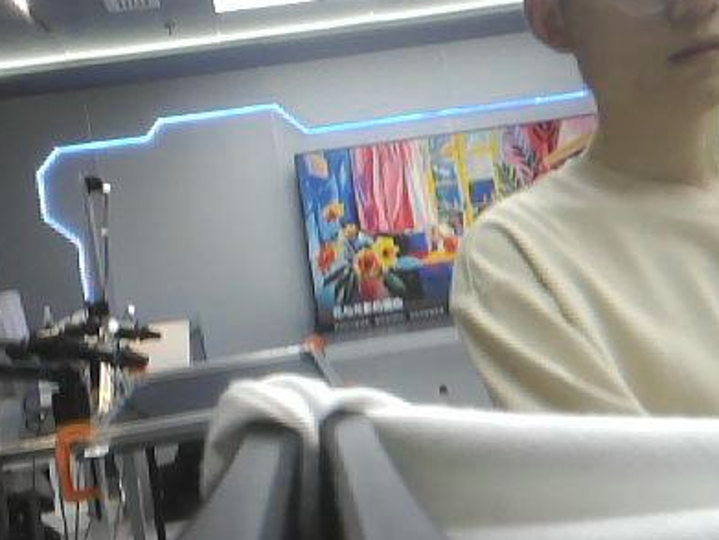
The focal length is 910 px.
[request] Next: depth of pixel 155,225 minus depth of pixel 694,333. (Unit: m) A rough figure will do.
[reply] about 4.2m
[request] farther from camera: pixel 366,502 or pixel 431,230?
[reply] pixel 431,230
[request] Which sits further from the lens, pixel 348,439 or pixel 241,254?
[reply] pixel 241,254
[request] i need the depth for pixel 366,168
(Unit: m) A rough figure will do.
[reply] about 5.3m
